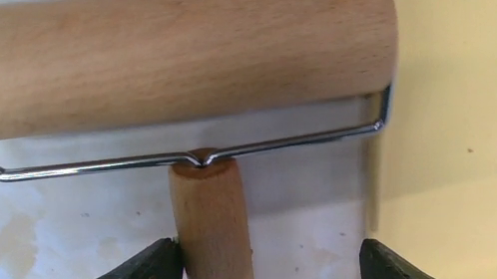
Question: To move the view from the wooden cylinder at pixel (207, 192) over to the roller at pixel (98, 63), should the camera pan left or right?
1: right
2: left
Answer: 2

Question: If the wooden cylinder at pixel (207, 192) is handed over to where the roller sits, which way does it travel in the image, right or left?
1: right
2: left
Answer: 2

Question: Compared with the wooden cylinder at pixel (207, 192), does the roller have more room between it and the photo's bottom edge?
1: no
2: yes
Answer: 2

